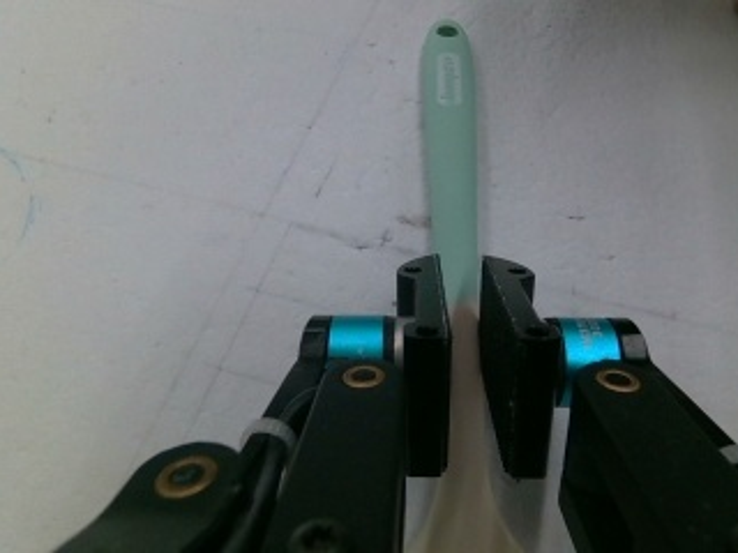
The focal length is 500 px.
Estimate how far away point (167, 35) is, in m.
0.165
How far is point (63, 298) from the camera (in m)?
0.114
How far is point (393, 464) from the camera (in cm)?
5.4
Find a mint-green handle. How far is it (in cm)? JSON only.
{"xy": [448, 63], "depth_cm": 14.8}
